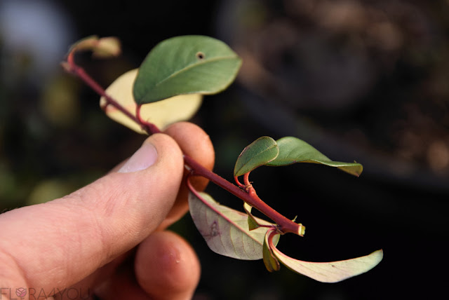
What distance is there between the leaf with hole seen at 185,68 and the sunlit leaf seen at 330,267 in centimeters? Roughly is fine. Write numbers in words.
nine centimetres
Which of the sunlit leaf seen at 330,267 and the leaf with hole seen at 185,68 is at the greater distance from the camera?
the leaf with hole
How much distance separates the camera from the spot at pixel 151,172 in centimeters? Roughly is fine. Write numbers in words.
twenty-two centimetres
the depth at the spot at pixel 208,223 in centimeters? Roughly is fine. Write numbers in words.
twenty-three centimetres
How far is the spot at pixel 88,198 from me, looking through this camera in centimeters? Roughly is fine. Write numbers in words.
twenty-one centimetres
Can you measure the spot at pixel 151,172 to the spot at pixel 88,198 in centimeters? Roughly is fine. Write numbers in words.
two centimetres
